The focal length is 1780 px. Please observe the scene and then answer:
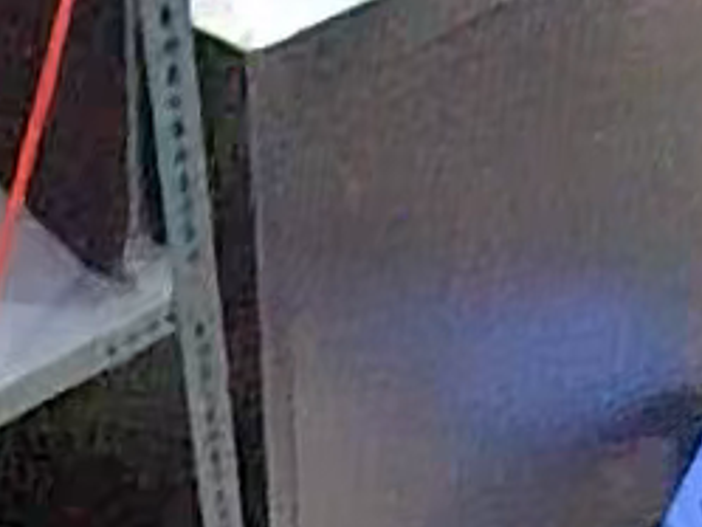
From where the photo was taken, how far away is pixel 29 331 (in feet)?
3.66

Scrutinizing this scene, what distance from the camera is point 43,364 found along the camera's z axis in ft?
3.65

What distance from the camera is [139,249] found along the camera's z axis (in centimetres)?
127.5

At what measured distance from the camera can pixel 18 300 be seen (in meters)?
1.10

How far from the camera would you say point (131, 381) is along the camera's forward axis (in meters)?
1.36

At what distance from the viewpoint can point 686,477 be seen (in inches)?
66.58
